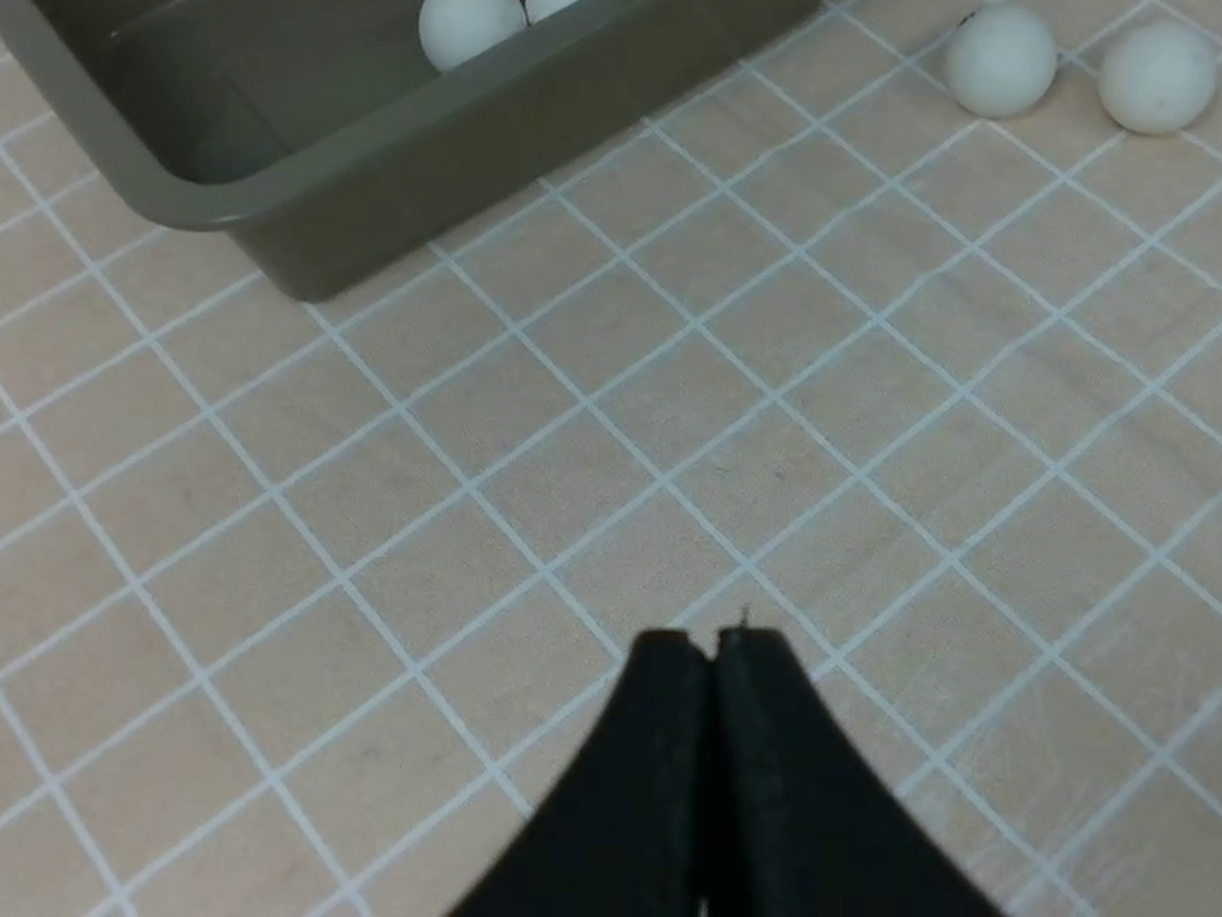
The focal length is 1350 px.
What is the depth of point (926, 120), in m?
0.509
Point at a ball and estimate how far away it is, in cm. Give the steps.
Position in the image: (1158, 65)
Endpoints: (1158, 21), (1158, 134)
Size in pixels = 134 − 21 = 113 px
Real size ≈ 3.9 cm
Depth = focal length × real size ÷ size in pixels = 1350 × 3.9 ÷ 113 = 46.6 cm
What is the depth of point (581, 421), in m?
0.439
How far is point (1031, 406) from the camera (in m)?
0.438
